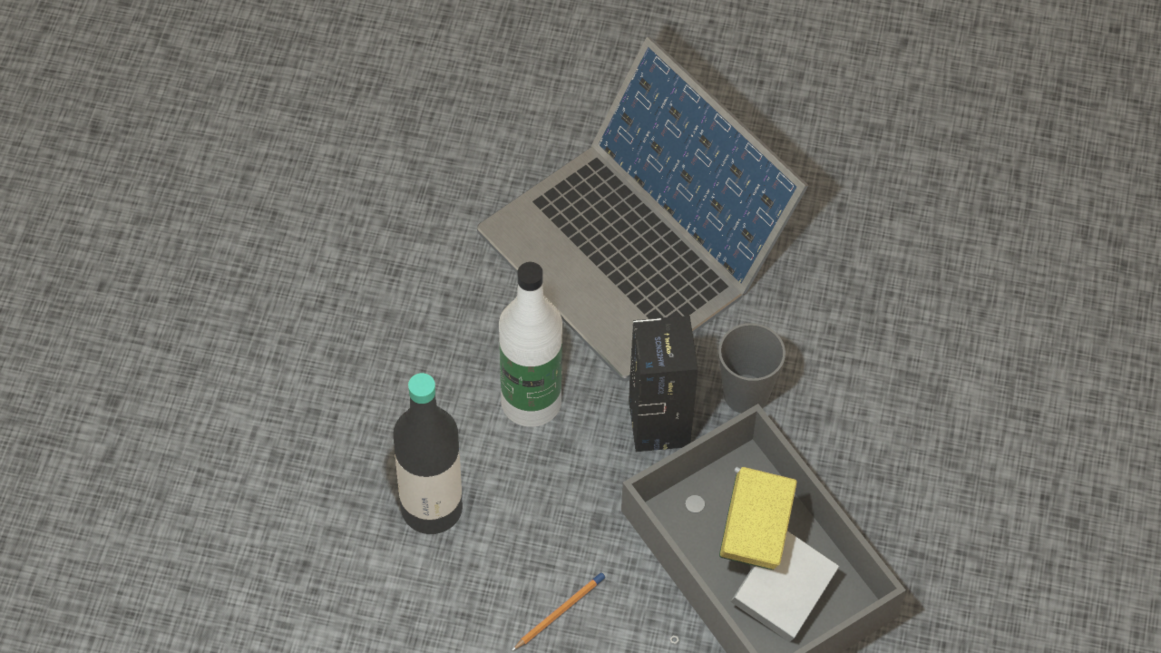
depth reading for the coin at pixel <695, 503> (feet)	10
range to the bottle at pixel <427, 461> (feet)	10
est. distance pixel <726, 600> to pixel <780, 170> (feet)	2
camera range to pixel <726, 600> (feet)	10
